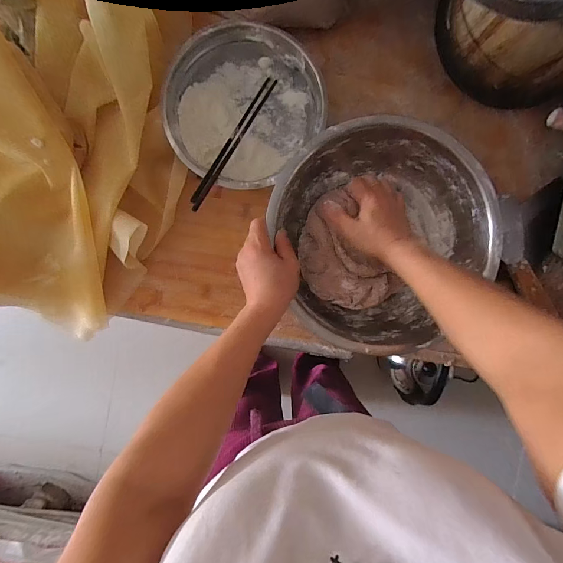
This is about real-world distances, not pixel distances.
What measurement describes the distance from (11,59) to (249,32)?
0.944ft

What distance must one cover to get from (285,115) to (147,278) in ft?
1.062

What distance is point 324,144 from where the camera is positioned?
434 mm

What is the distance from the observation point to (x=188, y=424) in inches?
11.93

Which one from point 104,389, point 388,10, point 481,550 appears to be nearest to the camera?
point 481,550

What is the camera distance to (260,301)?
38.3 centimetres

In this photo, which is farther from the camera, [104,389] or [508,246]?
[104,389]

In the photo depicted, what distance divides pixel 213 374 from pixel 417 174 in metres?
0.401

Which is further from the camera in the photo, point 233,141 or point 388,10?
point 388,10

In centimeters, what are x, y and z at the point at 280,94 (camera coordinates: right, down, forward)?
(-0.1, -28.3, 51.2)

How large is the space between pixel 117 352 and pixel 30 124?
105.3 centimetres

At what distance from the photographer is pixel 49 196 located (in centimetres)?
44.4

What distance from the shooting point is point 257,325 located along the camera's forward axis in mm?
374

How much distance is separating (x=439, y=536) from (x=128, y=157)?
49.0 cm

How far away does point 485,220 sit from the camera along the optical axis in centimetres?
44.7

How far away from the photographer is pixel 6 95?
15.22 inches

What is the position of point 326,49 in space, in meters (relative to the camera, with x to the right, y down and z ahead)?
(0.069, -0.353, 0.513)

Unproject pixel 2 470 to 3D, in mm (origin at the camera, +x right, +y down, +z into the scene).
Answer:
(-1019, 687, 1229)

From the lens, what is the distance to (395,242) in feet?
1.341

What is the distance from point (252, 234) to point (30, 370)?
4.342ft

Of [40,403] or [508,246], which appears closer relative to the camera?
[508,246]

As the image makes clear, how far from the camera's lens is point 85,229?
1.463ft

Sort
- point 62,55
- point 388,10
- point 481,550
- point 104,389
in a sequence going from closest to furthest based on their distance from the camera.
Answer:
point 481,550 < point 62,55 < point 388,10 < point 104,389
